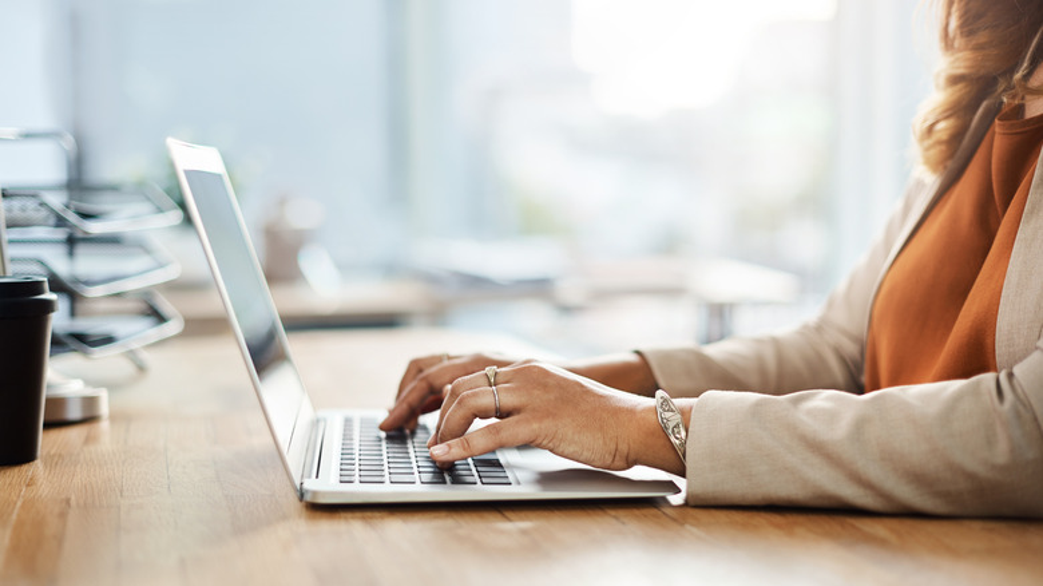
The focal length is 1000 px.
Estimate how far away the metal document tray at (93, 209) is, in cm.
141.5
